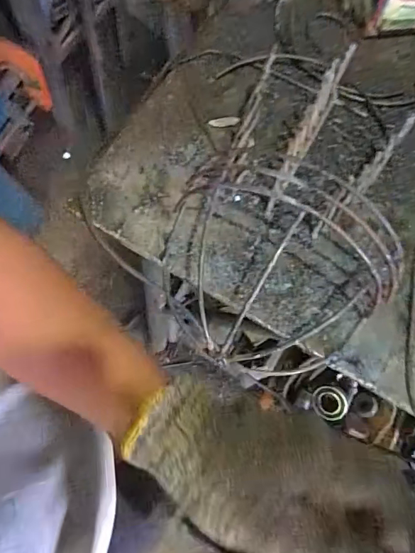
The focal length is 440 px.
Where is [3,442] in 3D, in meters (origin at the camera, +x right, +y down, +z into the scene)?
(-0.133, 0.108, 0.277)

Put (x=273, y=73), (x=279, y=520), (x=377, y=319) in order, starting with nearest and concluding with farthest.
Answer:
(x=279, y=520) < (x=377, y=319) < (x=273, y=73)

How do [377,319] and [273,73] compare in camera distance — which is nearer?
[377,319]

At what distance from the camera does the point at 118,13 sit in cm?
132.0

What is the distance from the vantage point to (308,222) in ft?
1.689

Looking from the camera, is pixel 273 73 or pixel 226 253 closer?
pixel 226 253

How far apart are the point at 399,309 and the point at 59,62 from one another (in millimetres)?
1289

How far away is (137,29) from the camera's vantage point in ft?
4.458

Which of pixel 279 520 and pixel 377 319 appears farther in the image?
pixel 377 319

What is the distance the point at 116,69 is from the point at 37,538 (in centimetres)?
141.9

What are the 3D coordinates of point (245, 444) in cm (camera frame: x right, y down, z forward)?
(1.9, 8.9, 23.0)

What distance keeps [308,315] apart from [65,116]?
4.177 feet

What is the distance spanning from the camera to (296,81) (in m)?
0.589

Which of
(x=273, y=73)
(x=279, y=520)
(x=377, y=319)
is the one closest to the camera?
(x=279, y=520)

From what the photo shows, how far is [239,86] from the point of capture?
1.892 ft

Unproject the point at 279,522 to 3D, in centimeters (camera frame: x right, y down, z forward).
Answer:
(3.5, 12.2, 21.5)

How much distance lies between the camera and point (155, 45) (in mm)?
1392

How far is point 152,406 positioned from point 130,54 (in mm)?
1396

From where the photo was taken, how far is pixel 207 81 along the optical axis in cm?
57.5

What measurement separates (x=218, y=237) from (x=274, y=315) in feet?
0.359

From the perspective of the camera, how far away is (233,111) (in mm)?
560

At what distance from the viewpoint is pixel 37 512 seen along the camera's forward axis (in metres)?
0.271

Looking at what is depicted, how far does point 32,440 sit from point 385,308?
38.1cm
